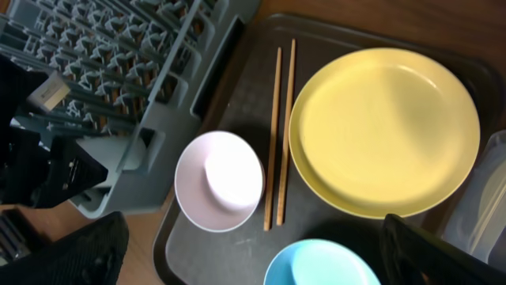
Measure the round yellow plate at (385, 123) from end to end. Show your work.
Actual size ≈ 18.4 cm
Endpoints: (384, 48), (384, 215)
Apparent size = 215 - 48 = 167 px
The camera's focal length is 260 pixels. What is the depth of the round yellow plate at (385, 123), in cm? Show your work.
Depth = focal length × actual size / apparent size = 260 × 18.4 / 167 = 28.6 cm
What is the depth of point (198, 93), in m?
0.354
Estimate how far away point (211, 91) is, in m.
0.375
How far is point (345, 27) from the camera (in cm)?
32.2
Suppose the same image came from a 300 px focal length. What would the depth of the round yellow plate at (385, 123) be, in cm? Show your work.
Depth = focal length × actual size / apparent size = 300 × 18.4 / 167 = 33.1 cm
